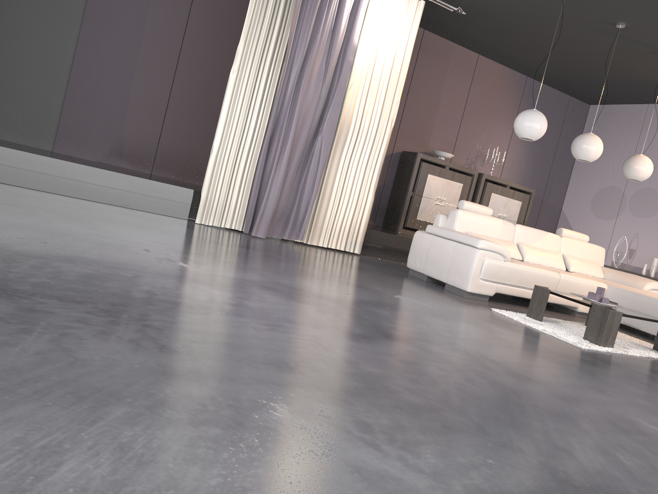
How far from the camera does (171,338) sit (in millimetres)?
1923

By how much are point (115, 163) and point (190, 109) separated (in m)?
1.00

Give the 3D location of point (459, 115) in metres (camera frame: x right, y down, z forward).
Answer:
(1.84, -1.46, 8.07)

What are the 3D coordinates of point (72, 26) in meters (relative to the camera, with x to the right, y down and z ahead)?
(-2.57, -1.93, 5.70)

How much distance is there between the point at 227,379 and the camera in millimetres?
1682

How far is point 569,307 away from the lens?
18.8 ft

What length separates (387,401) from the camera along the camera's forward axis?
1844mm

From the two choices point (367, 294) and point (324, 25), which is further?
point (324, 25)

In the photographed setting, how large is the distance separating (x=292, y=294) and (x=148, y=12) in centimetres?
418

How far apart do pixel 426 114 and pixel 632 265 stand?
366 cm

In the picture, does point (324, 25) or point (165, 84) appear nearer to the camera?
point (324, 25)

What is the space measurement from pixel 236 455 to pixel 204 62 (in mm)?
5680

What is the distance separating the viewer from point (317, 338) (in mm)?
2402

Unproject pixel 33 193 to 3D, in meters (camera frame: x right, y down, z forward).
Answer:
(-2.38, -0.20, 4.58)

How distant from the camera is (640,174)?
244 inches

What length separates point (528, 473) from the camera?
1.56m

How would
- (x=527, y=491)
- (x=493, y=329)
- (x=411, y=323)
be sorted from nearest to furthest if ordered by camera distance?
1. (x=527, y=491)
2. (x=411, y=323)
3. (x=493, y=329)

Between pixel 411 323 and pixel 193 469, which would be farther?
pixel 411 323

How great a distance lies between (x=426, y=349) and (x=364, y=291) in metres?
1.27

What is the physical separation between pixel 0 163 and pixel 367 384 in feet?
13.5

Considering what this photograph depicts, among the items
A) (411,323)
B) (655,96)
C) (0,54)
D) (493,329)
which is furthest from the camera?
(655,96)

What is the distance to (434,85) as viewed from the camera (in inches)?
307

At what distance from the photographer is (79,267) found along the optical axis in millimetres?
2577
